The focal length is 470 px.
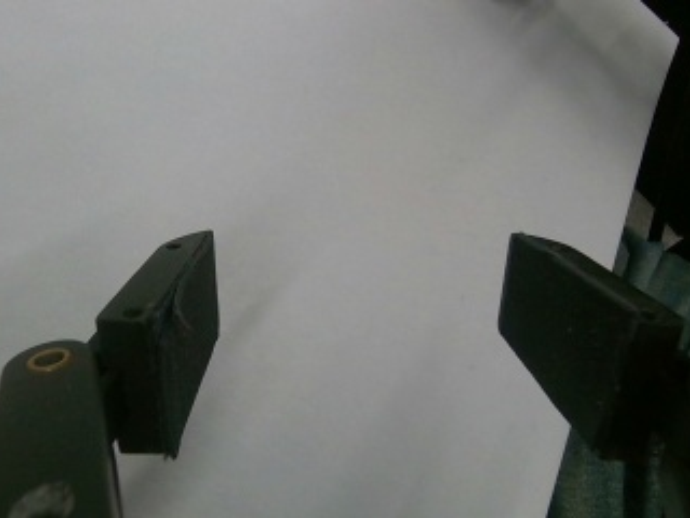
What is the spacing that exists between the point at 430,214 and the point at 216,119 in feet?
0.34

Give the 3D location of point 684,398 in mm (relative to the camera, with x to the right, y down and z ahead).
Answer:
(50, 20, 72)

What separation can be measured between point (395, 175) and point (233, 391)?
0.408ft

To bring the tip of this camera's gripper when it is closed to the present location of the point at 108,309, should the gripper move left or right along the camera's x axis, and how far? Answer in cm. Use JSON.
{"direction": "left", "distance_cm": 3.8}

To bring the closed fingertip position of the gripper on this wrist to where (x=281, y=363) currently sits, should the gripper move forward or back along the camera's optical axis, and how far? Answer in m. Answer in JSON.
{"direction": "forward", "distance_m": 0.046}

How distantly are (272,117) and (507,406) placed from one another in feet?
0.51

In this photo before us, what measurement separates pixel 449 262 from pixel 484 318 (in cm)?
2.9

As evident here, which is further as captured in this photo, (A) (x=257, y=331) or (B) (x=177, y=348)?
(A) (x=257, y=331)

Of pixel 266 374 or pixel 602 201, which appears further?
pixel 602 201

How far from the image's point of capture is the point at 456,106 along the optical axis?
0.871 feet

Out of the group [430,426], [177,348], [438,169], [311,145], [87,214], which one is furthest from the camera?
[438,169]

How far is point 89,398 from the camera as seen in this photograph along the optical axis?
0.06 meters

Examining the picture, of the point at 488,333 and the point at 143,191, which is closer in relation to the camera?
the point at 143,191

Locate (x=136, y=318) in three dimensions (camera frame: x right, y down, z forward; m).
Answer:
(-0.031, 0.009, 0.068)

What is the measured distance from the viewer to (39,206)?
0.14 metres

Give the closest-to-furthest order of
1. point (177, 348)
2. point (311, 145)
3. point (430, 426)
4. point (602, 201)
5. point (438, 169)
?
point (177, 348), point (430, 426), point (311, 145), point (438, 169), point (602, 201)

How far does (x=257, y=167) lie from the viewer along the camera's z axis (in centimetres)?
18.7

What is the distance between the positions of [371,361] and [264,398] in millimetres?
44

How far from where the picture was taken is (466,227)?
8.98 inches

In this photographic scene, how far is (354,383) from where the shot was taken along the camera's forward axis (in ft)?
0.55

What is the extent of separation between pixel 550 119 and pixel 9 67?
29.0 cm

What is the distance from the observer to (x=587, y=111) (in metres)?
0.33

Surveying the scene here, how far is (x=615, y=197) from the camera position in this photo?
30.2 centimetres

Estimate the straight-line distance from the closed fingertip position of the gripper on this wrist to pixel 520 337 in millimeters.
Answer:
40

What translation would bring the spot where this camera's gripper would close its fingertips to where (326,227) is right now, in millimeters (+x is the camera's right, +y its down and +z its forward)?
(-10, -15, 78)

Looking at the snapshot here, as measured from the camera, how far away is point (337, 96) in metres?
0.23

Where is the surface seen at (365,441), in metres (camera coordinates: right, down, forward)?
(0.007, 0.062, 0.160)
